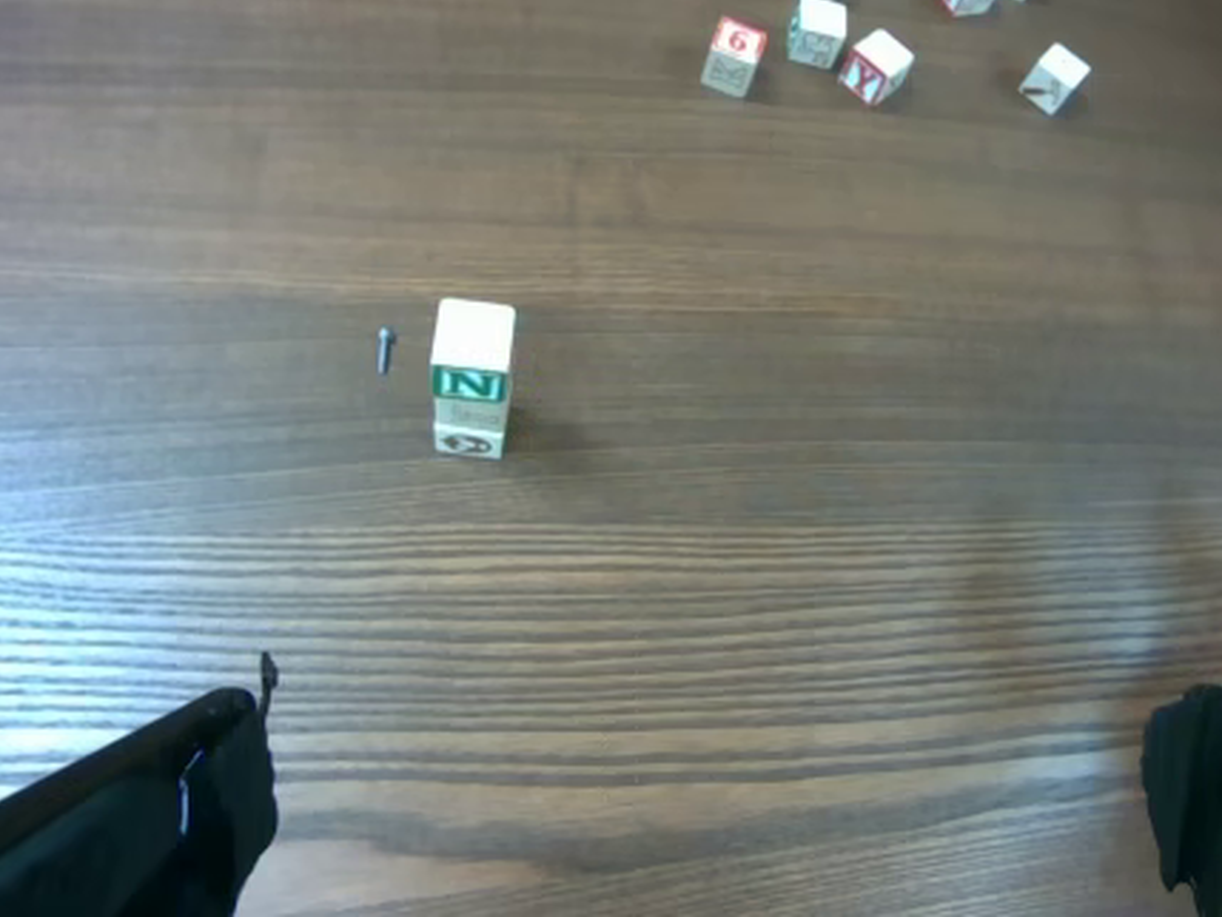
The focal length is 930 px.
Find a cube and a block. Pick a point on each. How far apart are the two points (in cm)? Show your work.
Cube: at (878, 64), depth ≈ 58.4 cm
Block: at (739, 38), depth ≈ 56.0 cm
Gap in the image plane ≈ 8.9 cm
Depth gap = 58.4 − 56.0 = 2.4 cm
Total distance = √(gap in the image plane² + depth gap²) = √(8.9² + 2.4²) = 9.2 cm
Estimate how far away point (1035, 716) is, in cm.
45.5
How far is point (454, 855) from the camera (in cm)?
36.9
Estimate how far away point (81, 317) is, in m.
0.421
